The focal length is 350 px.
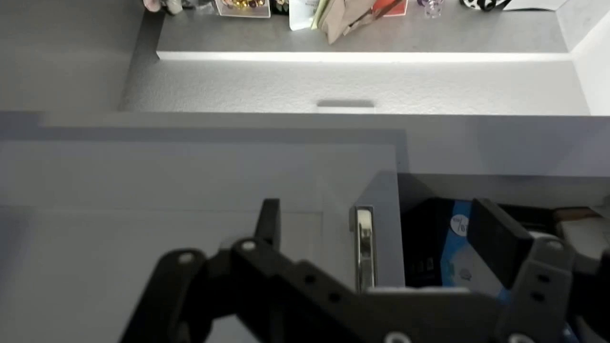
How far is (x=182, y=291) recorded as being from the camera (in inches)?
3.64

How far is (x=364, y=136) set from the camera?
29.5cm

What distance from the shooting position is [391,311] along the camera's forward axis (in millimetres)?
85

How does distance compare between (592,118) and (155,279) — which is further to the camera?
(592,118)

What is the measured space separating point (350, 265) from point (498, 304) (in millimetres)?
150

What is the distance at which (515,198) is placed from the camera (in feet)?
1.139

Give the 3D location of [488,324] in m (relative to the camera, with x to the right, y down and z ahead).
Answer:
(0.043, 0.036, 0.083)

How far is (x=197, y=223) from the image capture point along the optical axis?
0.827 feet

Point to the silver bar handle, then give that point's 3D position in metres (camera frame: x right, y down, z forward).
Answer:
(365,247), at (0.036, 0.047, 0.218)

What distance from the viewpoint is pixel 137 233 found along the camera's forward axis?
25.1 cm

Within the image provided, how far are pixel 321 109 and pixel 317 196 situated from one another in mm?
445

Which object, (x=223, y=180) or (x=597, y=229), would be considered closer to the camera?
(x=223, y=180)

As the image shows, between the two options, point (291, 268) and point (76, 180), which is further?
point (76, 180)

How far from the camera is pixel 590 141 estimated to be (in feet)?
0.984

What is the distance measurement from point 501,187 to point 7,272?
399 millimetres

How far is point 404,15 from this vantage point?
0.742m

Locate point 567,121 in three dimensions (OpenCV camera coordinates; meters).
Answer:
(0.224, -0.044, 0.303)

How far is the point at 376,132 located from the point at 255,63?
1.612 feet
